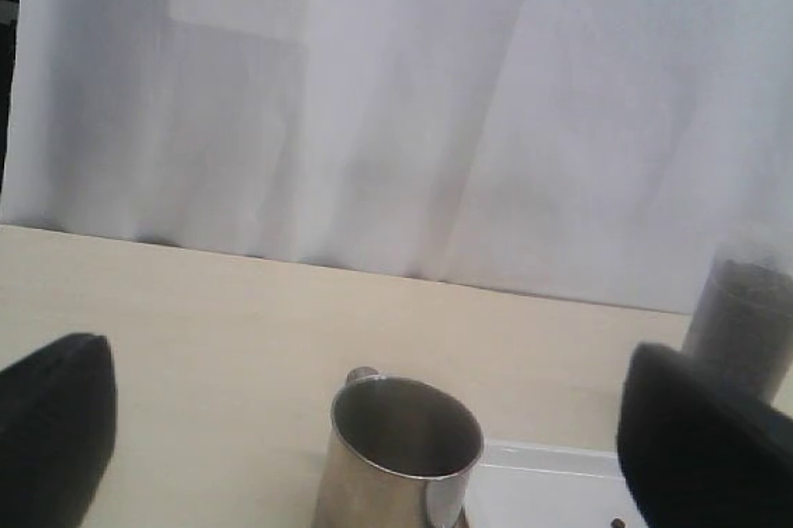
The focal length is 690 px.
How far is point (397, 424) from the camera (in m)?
0.406
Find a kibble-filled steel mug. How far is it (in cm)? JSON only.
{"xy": [404, 447], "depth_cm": 40.7}
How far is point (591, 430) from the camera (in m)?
0.533
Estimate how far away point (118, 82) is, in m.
0.626
